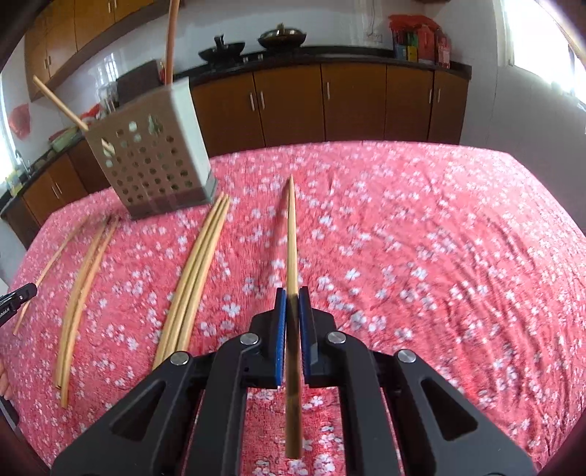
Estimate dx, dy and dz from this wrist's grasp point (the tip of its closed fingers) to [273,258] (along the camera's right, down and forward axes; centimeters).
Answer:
(-1.7, -2.0, 5.8)

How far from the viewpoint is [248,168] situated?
0.304 meters

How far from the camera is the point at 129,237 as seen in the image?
0.231 meters

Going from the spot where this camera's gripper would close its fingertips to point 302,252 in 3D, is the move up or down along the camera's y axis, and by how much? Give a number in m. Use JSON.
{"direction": "up", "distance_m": 0.024}

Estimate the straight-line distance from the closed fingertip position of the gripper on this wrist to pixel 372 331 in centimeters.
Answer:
5.7

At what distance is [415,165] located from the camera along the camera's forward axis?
0.282 meters

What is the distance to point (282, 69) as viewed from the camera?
99.9 cm

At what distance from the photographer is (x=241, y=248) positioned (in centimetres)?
19.9

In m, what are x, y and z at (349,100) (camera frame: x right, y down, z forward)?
(0.348, -0.837, 1.163)

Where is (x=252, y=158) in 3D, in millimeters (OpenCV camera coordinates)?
(-60, -120, 325)

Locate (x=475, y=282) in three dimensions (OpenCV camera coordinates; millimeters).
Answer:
(155, 37, 143)

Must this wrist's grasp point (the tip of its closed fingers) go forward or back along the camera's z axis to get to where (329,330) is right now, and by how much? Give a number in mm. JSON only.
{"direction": "back", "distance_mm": 49}

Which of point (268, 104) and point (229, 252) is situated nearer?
point (229, 252)

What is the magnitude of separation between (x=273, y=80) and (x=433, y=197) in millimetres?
1195

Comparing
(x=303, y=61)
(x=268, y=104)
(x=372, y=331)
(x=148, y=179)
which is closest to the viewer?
(x=372, y=331)

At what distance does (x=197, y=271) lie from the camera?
0.179 metres

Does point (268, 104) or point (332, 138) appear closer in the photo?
point (268, 104)

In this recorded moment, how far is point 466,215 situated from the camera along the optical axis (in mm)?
201

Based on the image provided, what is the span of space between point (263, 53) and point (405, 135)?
1.124 m

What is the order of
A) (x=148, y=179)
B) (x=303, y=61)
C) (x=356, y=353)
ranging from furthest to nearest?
(x=303, y=61)
(x=148, y=179)
(x=356, y=353)

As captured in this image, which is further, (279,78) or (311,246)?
(279,78)

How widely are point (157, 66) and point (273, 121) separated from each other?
116.5 centimetres

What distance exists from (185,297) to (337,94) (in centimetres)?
136.9

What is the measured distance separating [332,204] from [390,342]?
0.149 meters

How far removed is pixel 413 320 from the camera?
0.133 m

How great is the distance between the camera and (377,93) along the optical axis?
1.127m

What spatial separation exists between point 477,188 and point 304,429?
0.343 metres
